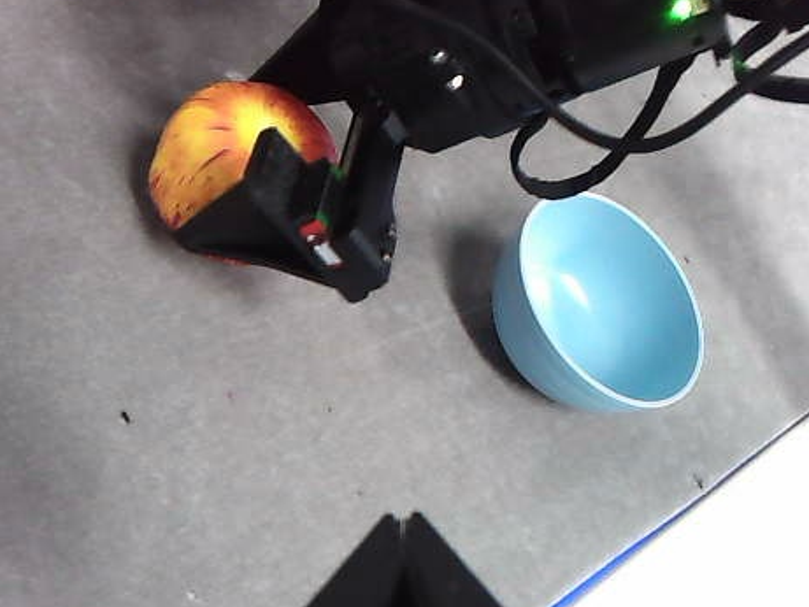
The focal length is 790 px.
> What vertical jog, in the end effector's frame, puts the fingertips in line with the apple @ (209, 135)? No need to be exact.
4 cm up relative to the gripper axis.
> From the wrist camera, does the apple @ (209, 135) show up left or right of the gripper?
Pretty sure it's left.
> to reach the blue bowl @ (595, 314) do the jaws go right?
yes
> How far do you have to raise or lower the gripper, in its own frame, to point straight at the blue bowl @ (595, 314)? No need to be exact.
Move the gripper 8 cm down.
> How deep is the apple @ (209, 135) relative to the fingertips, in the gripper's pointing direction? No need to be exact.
21 cm or so.
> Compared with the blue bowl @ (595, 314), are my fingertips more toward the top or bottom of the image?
The fingertips are nearer the bottom of the image than the blue bowl @ (595, 314).
